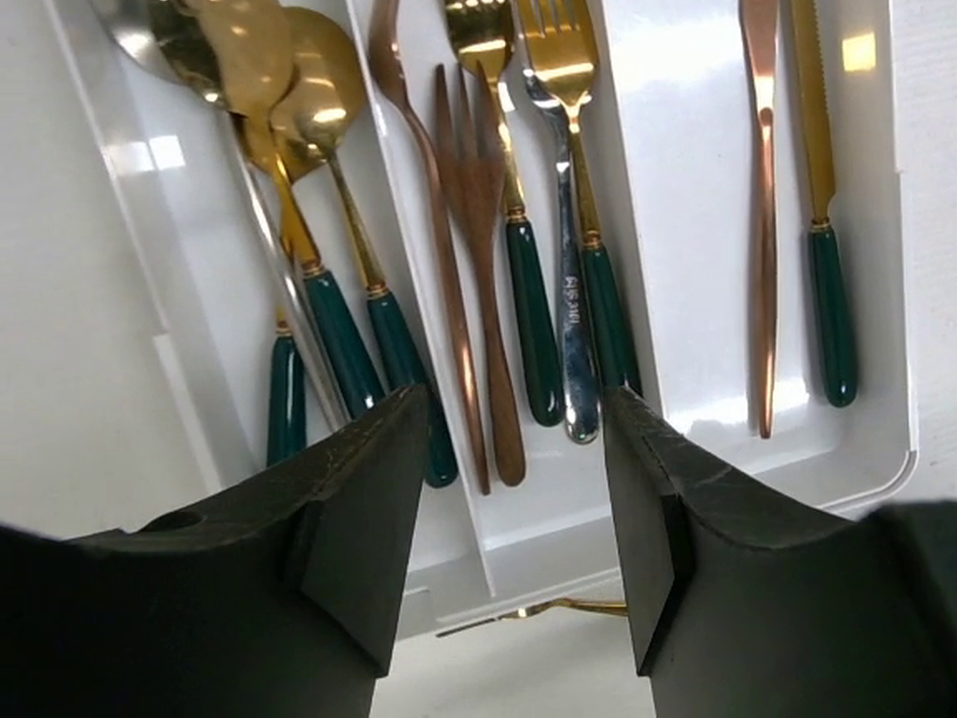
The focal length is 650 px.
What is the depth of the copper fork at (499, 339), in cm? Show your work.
Physical span: about 15.6 cm
Opposite edges: (457, 82), (523, 479)
Apparent span = sqrt((523 - 457)^2 + (479 - 82)^2) = 402 px
Distance from the camera = focal length * physical span / apparent span = 650 * 15.6 / 402 = 25.2 cm
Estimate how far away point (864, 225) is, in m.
0.26
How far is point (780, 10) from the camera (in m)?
0.25
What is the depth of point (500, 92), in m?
0.23
